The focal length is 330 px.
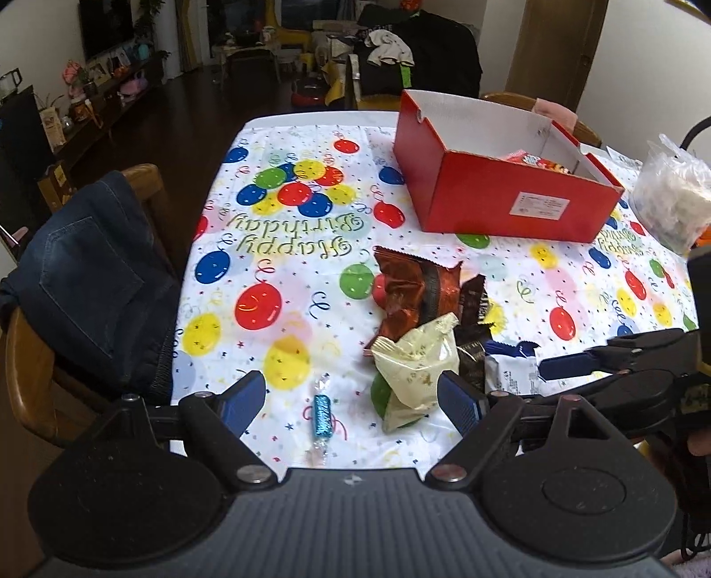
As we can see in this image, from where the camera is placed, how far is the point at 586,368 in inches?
7.92

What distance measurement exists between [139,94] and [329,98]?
7.775 ft

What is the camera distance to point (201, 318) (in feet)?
0.93

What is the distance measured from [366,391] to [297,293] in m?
0.11

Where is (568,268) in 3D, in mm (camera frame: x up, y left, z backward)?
(35, -274, -356)

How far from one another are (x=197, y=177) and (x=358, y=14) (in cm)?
369.6

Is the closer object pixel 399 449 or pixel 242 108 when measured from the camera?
pixel 399 449

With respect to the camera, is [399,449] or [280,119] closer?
[399,449]

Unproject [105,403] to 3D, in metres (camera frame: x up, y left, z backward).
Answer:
(-0.154, 0.353, -0.361)

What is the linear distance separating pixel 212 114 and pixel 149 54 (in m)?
1.90

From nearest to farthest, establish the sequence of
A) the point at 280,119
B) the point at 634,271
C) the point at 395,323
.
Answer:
the point at 395,323 < the point at 634,271 < the point at 280,119

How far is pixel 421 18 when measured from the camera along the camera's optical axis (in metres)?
1.48

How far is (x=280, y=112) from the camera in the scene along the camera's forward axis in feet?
7.52

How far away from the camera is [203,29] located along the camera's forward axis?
3.09m

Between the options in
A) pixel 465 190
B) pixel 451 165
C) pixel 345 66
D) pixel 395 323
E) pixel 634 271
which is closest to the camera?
pixel 395 323

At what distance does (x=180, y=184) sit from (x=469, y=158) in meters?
1.80

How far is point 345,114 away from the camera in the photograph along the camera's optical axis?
0.58 m

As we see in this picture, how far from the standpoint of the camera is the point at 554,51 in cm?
161.1

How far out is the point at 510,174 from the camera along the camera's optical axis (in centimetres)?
30.3

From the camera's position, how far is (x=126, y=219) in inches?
15.82

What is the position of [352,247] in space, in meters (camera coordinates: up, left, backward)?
(0.051, 0.000, -0.348)

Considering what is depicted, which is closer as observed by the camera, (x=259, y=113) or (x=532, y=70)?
(x=532, y=70)

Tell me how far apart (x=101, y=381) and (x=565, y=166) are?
29.97 inches
